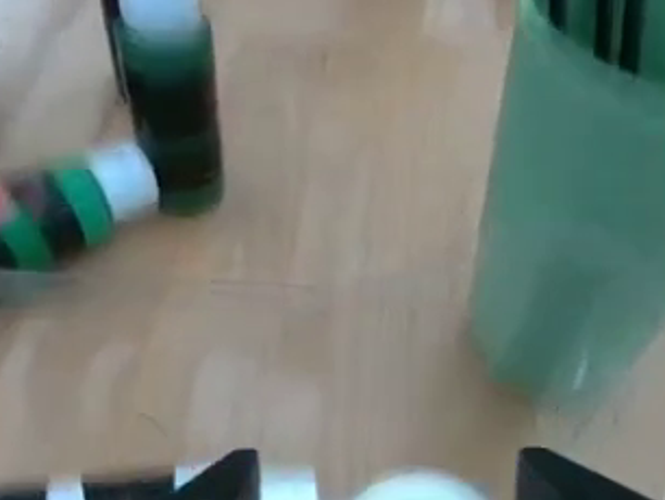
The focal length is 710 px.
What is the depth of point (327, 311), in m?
0.271
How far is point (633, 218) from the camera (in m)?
0.170
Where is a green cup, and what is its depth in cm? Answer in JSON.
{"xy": [646, 175], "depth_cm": 15.9}
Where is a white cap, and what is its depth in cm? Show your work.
Position in the image: (120, 166)
Edges: (109, 147), (141, 213)
Apparent size = √((141 - 109)² + (213 - 147)²) = 73 px
True size ≈ 2.8 cm
Distance = focal length · true size / apparent size = 710 · 2.8 / 73 = 27.2 cm
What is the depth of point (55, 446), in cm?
23.0
